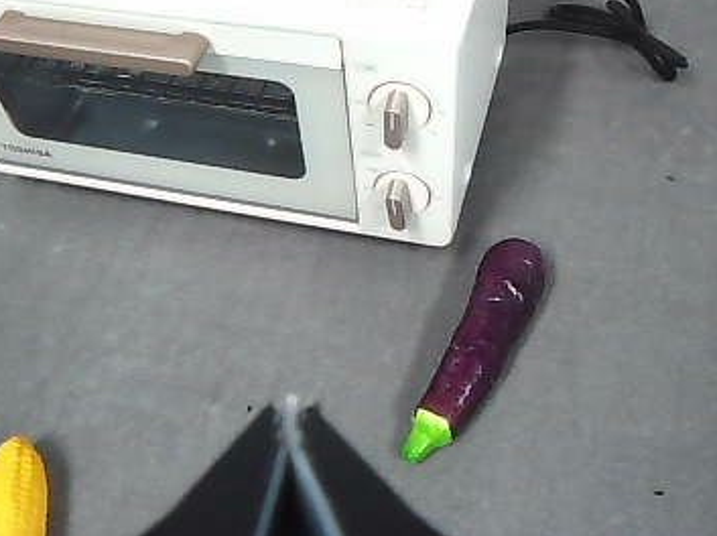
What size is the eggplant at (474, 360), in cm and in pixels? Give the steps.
True size: about 15.2 cm
Opposite edges: (435, 450), (528, 240)
Size in the image = sqrt((528 - 435)^2 + (450 - 240)^2) = 230 px
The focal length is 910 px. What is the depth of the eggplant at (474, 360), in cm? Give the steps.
Depth = focal length * true size / size in the image = 910 * 15.2 / 230 = 60.1 cm
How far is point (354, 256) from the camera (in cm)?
65.5
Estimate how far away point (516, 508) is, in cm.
53.2
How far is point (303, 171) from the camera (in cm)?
60.3
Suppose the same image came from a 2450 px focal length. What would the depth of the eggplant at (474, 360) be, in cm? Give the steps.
Depth = focal length * true size / size in the image = 2450 * 15.2 / 230 = 161.9 cm
